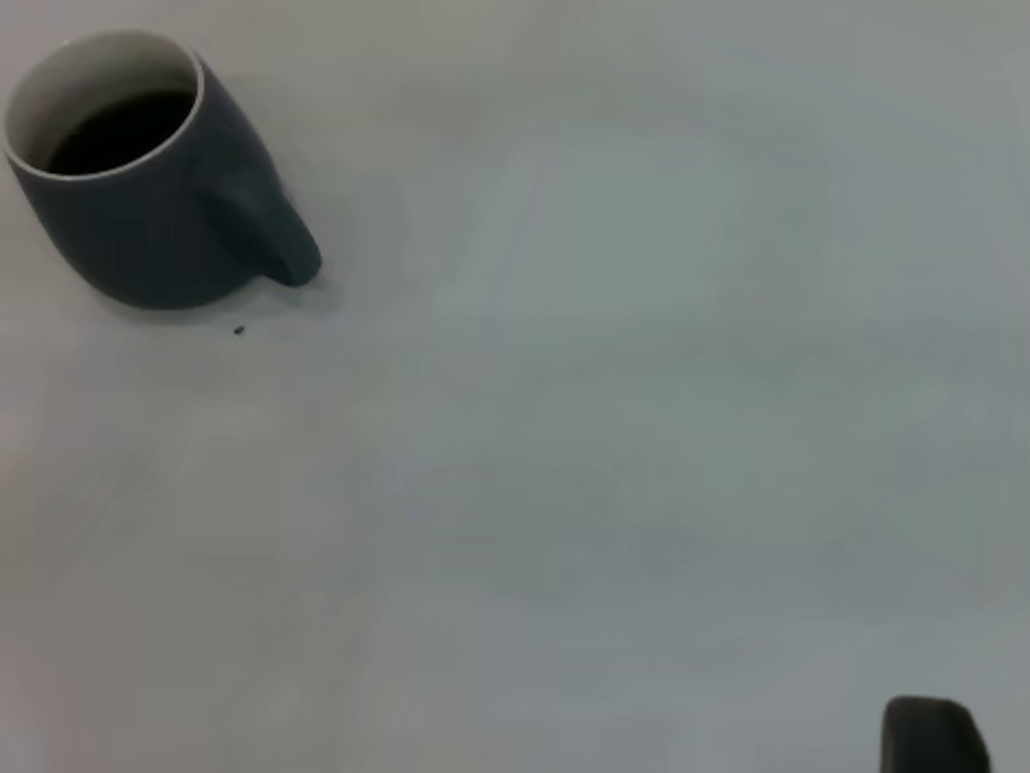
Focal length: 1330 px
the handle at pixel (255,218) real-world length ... 50 mm
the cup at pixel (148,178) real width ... 80 mm
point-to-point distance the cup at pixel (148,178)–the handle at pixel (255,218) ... 39 mm
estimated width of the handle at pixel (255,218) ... 27 mm
